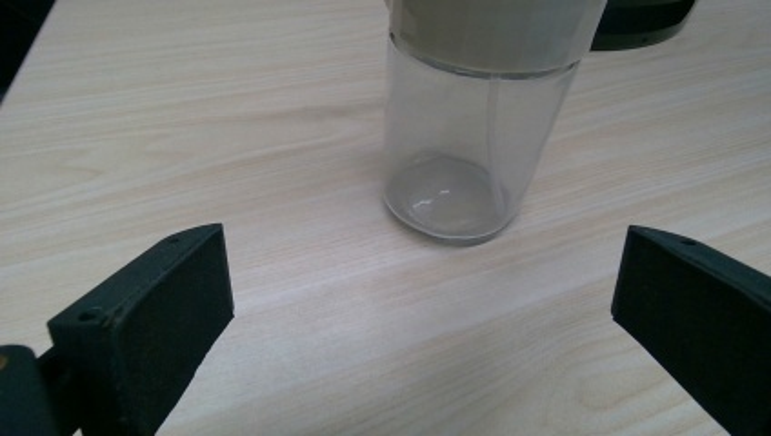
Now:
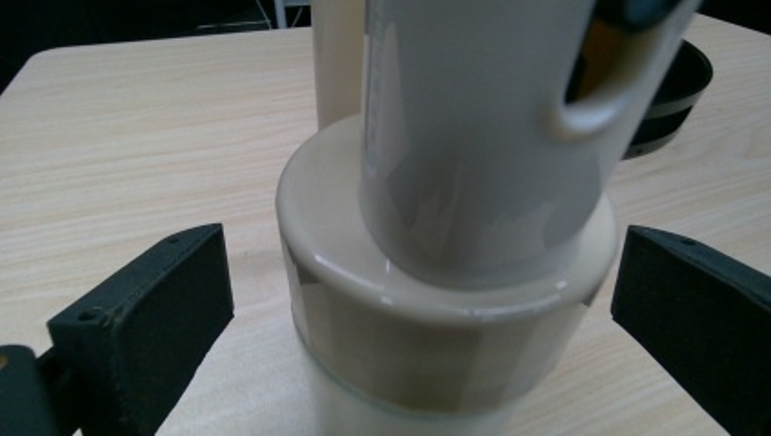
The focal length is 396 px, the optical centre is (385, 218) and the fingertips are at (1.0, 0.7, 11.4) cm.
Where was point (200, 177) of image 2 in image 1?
[255, 58]
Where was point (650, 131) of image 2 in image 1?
[653, 20]
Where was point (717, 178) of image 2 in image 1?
[714, 62]
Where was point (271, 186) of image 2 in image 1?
[319, 64]
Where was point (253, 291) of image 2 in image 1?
[315, 131]
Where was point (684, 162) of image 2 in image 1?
[685, 51]
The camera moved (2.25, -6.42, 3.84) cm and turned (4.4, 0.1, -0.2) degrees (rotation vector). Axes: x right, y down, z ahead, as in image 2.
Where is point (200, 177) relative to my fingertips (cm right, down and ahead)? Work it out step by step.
Match in image 1: (255, 58)
Lens distortion: small
Without the rotation = (255, 58) rotated by (-4.4, -0.1, 0.2) degrees = (258, 92)
Parallax in y = 92 - 177 = -85 px
Pixels from centre = 92 - 218 = -126 px
Depth = (focal length · move down - pixels from centre · move ahead) / parallax = (396 · (-6.42) - (-126) · 3.84) / (-85) = (-2542.32 - (-483.84)) / (-85) = -2058.48 / (-85) = 24.2 cm
Right of the camera = (x - centre x) · depth / focal length = (200 - 385) · 24.2 / 396 = -11.3 cm
Down from the camera = (y - centre y) · depth / focal length = (177 - 218) · 24.2 / 396 = -2.5 cm
From the fingertips = (right, down, depth) - fingertips = (-11.3, -2.5, 24.2) - (1.0, 0.7, 11.4) = (-12.3, -3.2, 12.8) cm
Would the fingertips close on that exact spot? no
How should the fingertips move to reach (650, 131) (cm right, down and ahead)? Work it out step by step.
Match in image 1: (653, 20)
Lens distortion: small
Without the rotation = (653, 20) rotated by (-4.4, -0.1, 0.2) degrees = (643, 58)
Parallax in y = 58 - 131 = -73 px
Pixels from centre = 58 - 218 = -160 px
Depth = (focal length · move down - pixels from centre · move ahead) / parallax = (396 · (-6.42) - (-160) · 3.84) / (-73) = (-2542.32 - (-614.4)) / (-73) = -1927.92 / (-73) = 26.4 cm
Right of the camera = (x - centre x) · depth / focal length = (650 - 385) · 26.4 / 396 = 17.7 cm
Down from the camera = (y - centre y) · depth / focal length = (131 - 218) · 26.4 / 396 = -5.8 cm
From the fingertips = (right, down, depth) - fingertips = (17.7, -5.8, 26.4) - (1.0, 0.7, 11.4) = (16.7, -6.5, 15.0) cm
Would the fingertips close on that exact spot? no
